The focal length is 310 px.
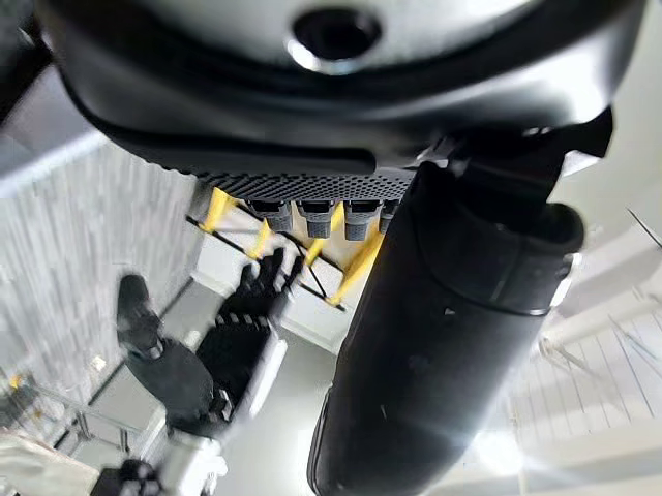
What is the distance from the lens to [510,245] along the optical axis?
61 millimetres

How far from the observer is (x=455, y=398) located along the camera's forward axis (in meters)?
0.08

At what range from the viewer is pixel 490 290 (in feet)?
0.21

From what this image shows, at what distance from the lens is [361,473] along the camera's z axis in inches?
4.01

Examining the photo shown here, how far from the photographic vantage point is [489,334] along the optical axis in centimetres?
7.1

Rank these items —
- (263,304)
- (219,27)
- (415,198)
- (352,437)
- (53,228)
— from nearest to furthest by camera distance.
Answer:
(219,27)
(415,198)
(352,437)
(263,304)
(53,228)

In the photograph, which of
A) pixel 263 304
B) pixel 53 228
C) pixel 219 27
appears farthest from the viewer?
pixel 53 228

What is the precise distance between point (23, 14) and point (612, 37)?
0.44m

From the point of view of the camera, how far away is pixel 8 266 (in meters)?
1.00

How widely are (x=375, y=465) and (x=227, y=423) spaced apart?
0.25 meters

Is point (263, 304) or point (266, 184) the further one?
point (263, 304)

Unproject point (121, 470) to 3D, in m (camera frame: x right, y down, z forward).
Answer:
(-0.207, 0.194, 0.287)

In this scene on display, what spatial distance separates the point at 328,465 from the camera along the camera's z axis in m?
0.11

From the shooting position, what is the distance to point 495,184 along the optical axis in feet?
0.20

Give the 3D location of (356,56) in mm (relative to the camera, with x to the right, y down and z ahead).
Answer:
(2, -31, 47)

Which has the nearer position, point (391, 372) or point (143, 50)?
point (143, 50)

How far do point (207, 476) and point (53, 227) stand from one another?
1.25 m

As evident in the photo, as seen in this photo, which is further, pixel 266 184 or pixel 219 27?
pixel 266 184

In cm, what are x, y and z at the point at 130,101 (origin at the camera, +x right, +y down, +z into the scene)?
(-3.7, -2.7, 5.3)

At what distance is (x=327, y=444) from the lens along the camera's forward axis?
0.10 m

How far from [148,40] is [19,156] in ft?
1.42

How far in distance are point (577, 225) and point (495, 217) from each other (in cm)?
1.6

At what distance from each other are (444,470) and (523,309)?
0.196ft
